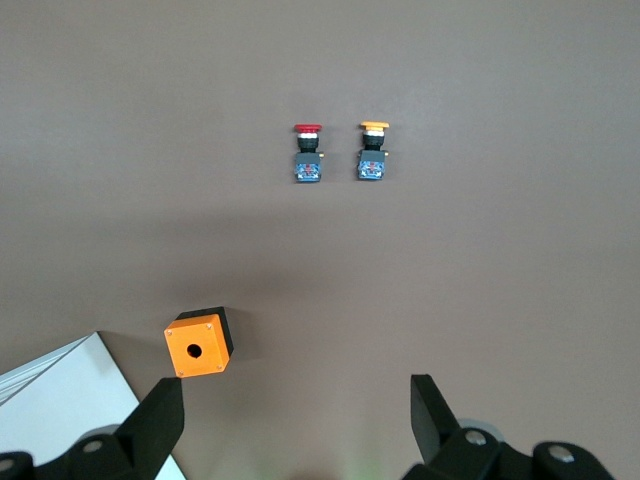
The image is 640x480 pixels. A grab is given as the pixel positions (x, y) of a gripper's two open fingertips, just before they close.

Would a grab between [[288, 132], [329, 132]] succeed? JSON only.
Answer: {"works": true}

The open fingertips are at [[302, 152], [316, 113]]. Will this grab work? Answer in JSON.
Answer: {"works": false, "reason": "finger_hits_object"}

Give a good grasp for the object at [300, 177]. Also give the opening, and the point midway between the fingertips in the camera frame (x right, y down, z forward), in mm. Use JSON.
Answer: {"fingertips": [[289, 153], [330, 153]], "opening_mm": 56, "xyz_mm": [-17, -124, 543]}

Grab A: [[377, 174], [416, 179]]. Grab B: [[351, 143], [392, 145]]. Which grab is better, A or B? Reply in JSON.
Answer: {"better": "B", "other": "finger_hits_object"}

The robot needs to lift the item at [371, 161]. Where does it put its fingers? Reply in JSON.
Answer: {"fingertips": [[352, 149], [392, 153]]}

